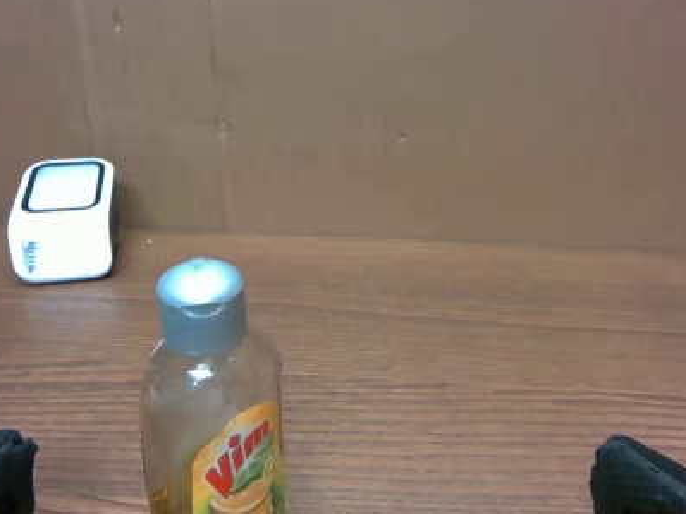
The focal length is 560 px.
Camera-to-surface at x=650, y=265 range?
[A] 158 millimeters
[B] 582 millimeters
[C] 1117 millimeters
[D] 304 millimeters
B
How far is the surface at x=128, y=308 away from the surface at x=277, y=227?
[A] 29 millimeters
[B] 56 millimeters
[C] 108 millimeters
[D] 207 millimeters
D
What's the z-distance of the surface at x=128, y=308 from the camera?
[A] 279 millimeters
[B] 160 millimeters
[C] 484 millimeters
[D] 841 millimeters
C
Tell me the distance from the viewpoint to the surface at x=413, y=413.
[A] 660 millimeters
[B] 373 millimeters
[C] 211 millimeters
B
